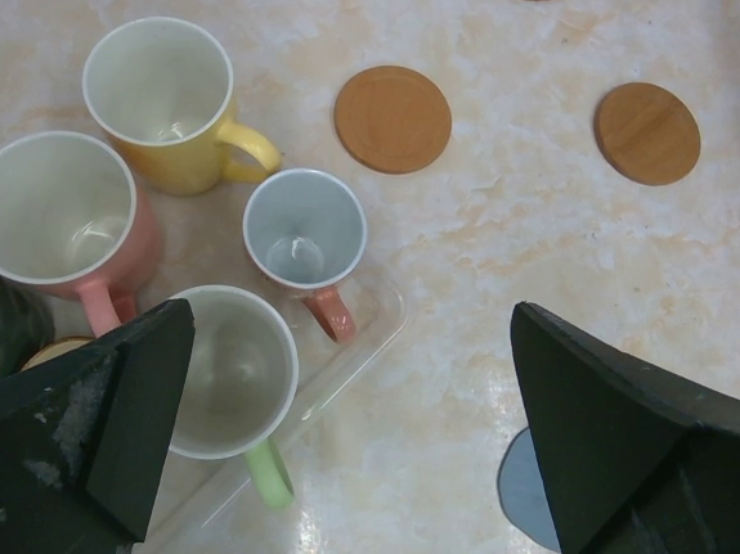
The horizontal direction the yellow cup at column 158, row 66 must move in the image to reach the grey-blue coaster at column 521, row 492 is right.
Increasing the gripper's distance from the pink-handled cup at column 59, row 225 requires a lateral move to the right.
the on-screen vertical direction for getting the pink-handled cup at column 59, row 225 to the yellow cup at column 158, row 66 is up
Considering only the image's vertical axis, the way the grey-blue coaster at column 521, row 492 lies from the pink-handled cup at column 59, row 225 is down.
